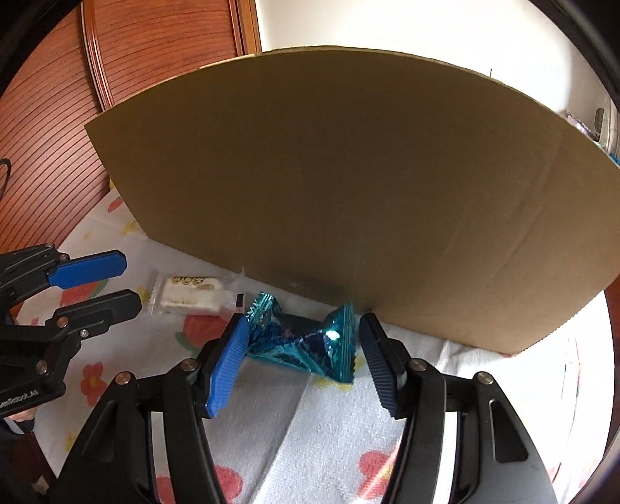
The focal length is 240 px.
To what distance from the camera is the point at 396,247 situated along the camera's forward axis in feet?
0.225

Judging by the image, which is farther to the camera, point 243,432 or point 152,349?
point 152,349

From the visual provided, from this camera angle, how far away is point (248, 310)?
0.361 ft

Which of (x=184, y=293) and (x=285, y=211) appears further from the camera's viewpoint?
(x=184, y=293)

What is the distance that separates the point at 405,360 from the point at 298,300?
0.222 feet

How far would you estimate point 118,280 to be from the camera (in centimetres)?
14.9

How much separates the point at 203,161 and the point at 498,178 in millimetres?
87

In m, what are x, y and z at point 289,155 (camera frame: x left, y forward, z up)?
(0.004, 0.058, 0.027)

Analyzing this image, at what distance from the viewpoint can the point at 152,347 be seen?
11.4 centimetres

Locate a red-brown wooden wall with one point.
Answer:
[155, 50]

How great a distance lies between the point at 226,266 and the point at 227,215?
53 mm

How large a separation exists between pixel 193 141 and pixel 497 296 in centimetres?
11.7

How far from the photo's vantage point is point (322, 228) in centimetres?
7.6

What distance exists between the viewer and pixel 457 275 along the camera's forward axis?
2.58 inches

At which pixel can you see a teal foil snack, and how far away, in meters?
[306, 341], 0.094 meters

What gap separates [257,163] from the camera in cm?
6.5

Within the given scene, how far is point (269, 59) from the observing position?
0.037m

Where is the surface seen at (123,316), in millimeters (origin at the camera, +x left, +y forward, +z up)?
(93, 94, -29)

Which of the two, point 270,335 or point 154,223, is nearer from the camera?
point 270,335
